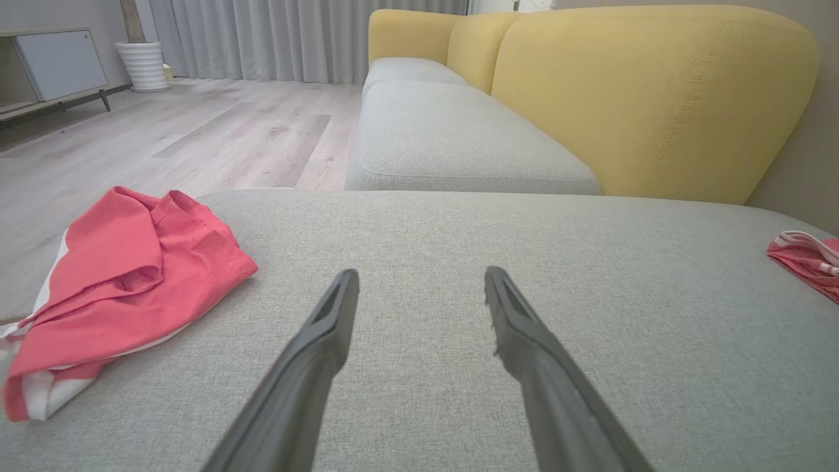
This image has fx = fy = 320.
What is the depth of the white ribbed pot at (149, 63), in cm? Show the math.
Real size: about 27.4 cm
Endpoints: (127, 69), (162, 61)
Size in pixels = sqrt((162 - 127)^2 + (69 - 61)^2) = 36 px
Depth = focal length * real size / size in pixels = 320 * 27.4 / 36 = 243.6 cm
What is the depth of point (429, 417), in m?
0.206
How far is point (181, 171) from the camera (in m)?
1.353
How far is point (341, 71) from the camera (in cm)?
337.3
